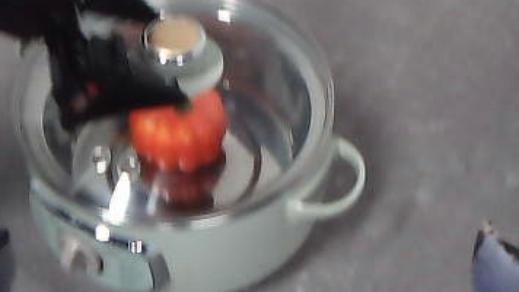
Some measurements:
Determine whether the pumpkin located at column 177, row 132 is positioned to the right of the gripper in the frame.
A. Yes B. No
B. No

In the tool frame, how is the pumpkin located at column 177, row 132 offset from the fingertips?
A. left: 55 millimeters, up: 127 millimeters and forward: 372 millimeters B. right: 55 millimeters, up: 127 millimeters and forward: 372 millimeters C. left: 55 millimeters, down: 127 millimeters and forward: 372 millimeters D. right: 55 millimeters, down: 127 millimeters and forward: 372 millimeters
C. left: 55 millimeters, down: 127 millimeters and forward: 372 millimeters

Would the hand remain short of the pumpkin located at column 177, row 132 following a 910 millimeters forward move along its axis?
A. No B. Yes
A. No

